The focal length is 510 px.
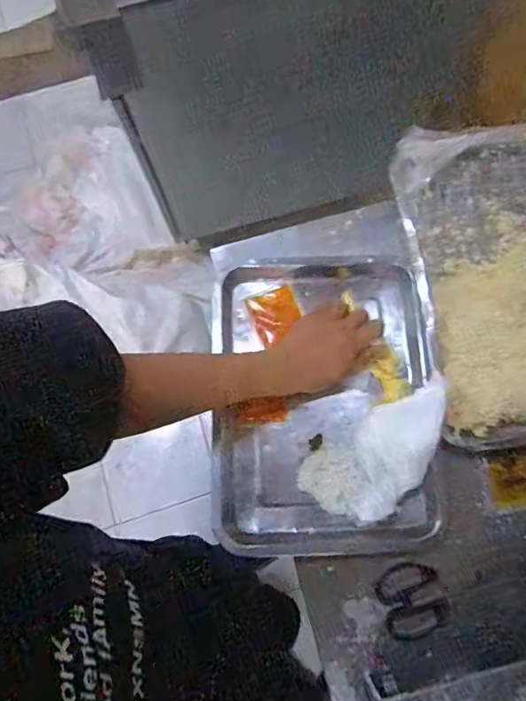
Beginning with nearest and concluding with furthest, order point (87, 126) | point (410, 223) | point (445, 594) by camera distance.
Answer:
point (445, 594), point (410, 223), point (87, 126)

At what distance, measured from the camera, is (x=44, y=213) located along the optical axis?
1596 millimetres

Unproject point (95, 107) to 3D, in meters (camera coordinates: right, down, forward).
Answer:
(-0.528, -0.773, 1.649)

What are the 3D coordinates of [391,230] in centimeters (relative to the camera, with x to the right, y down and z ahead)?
(16.6, -15.2, 64.6)

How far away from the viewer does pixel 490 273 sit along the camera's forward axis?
63.4 centimetres

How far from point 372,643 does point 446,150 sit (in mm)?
593

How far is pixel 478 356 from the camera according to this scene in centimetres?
59.0

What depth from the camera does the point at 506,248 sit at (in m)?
0.644

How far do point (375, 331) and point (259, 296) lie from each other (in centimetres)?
15.8

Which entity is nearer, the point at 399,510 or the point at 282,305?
the point at 399,510

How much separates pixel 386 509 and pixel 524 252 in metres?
0.369

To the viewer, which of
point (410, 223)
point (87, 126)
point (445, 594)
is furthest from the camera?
point (87, 126)

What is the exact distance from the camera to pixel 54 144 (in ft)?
5.615

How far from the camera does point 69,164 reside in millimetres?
1663

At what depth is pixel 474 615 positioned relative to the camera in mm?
538

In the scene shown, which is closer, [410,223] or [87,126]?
[410,223]

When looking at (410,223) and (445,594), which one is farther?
(410,223)

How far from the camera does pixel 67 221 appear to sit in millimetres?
1580

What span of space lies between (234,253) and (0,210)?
49.56 inches

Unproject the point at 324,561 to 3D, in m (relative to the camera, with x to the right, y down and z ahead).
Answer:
(0.071, 0.236, 0.570)

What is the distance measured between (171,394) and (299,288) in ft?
0.787

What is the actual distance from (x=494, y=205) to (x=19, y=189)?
150.0cm

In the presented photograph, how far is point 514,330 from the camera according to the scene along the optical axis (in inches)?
23.52
